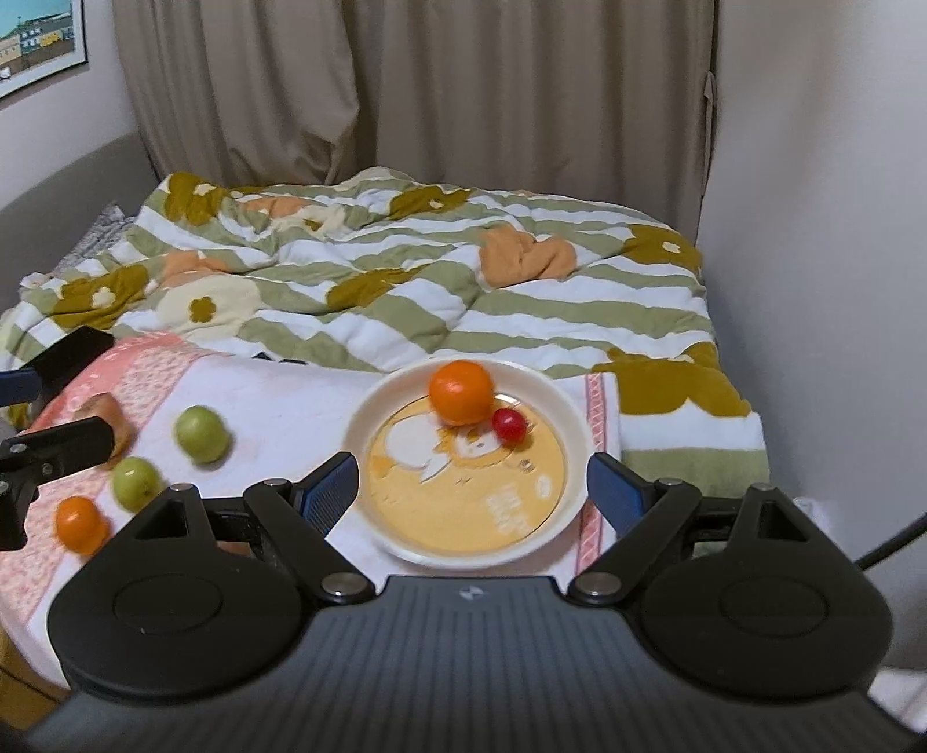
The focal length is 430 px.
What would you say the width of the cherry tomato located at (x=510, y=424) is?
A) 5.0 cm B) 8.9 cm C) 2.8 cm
C
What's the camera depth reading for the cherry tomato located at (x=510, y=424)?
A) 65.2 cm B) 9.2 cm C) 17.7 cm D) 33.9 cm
D
